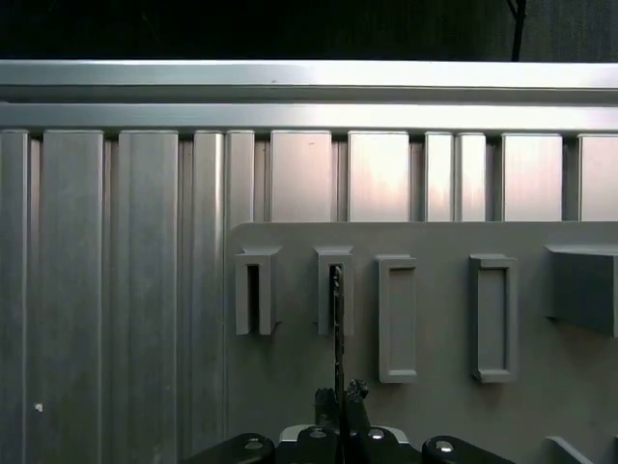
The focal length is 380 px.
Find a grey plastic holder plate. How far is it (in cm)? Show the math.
Position in the image: (451, 321)
Edges: (421, 223), (421, 443)
Size in pixels = 443 - 223 = 220 px
True size ~ 11.0 cm
Depth = focal length * true size / size in pixels = 380 * 11.0 / 220 = 19.0 cm
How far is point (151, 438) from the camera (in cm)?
19.6
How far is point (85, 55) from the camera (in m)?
1.009
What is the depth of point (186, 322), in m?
0.195
